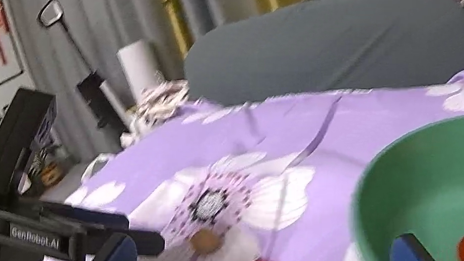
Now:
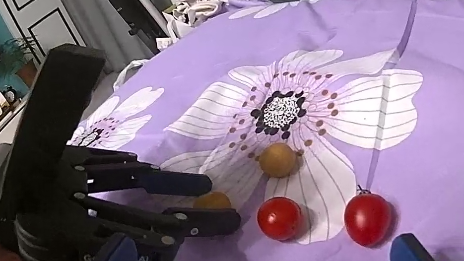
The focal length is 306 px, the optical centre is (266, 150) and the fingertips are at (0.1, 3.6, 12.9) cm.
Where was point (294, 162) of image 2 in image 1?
[217, 242]
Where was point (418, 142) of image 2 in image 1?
[305, 222]
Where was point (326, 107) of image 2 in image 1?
[242, 201]
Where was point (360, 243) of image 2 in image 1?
out of view
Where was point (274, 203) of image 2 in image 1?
out of view
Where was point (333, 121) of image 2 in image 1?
[247, 211]
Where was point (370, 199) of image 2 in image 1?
out of view
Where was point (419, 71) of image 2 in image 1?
[315, 167]
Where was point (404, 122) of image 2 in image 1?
[297, 207]
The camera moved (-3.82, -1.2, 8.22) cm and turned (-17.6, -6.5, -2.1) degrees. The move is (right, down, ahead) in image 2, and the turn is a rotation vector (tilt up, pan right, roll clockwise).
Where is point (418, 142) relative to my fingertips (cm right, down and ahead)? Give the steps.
Same point in image 1: (305, 222)
Lens distortion: too large to triangulate
Depth ≈ 18.9 cm
Right of the camera ≈ 10.3 cm
Down from the camera ≈ -0.5 cm
From the fingertips = (right, down, depth) − fingertips = (10.3, -0.5, 18.9) − (0.1, 3.6, 12.9) = (10.2, -4.1, 6.0) cm
Between the fingers? no
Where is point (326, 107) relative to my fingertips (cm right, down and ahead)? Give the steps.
Same point in image 1: (242, 201)
Lens distortion: small
Corrected for the turn = (242, 201) rotated by (17.6, 6.5, 2.1) degrees = (277, 106)
Shift in x = 277 − 326 = -49 px
Pixels from centre = 277 − 266 = 11 px
Depth = (focal length × move right − pixels from centre × move ahead) / shift = (306 × (-3.82) − 11 × 8.22) / (-49) = (-1168.92 − 90.42) / (-49) = -1259.34 / (-49) = 25.7 cm
Right of the camera ≈ 5.2 cm
Down from the camera ≈ -3.7 cm
From the fingertips = (right, down, depth) − fingertips = (5.2, -3.7, 25.7) − (0.1, 3.6, 12.9) = (5.1, -7.3, 12.8) cm
Between the fingers? no
